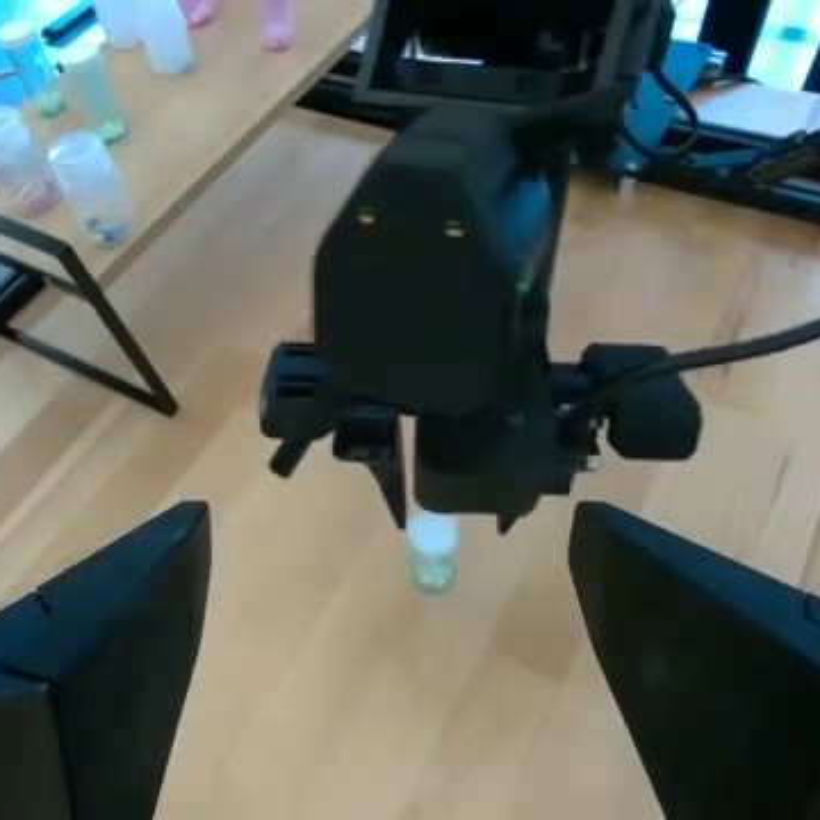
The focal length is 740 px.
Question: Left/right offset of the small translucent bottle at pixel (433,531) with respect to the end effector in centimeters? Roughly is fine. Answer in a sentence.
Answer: The arm's lateral step to align the jaws with the small translucent bottle at pixel (433,531) is 5 centimeters right.

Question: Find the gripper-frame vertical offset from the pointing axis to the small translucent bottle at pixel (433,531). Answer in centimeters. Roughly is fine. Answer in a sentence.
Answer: The up/down offset of the small translucent bottle at pixel (433,531) from the tool axis, in the end effector's frame, is 14 centimeters down.

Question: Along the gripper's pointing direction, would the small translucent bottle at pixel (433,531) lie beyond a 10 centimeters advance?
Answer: Yes.

